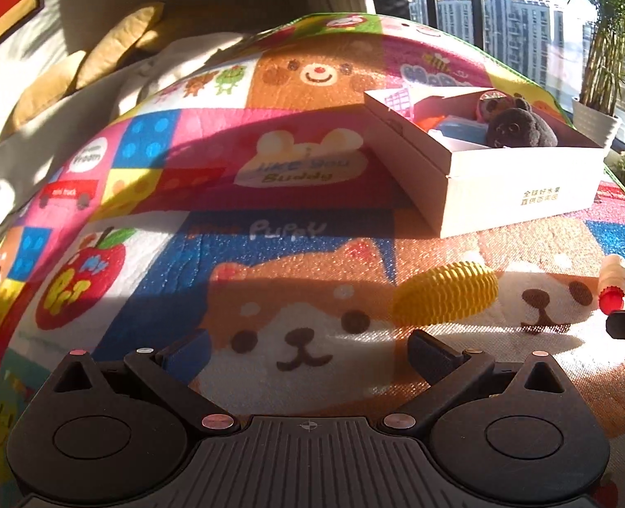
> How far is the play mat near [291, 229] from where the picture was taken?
In this image, the depth of the play mat near [291, 229] is roughly 246 millimetres.
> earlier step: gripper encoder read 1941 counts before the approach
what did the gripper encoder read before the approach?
1941 counts
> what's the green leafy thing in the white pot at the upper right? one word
plant
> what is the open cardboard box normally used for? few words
holding or storing items
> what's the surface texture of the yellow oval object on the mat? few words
ridged, with wavy ribs
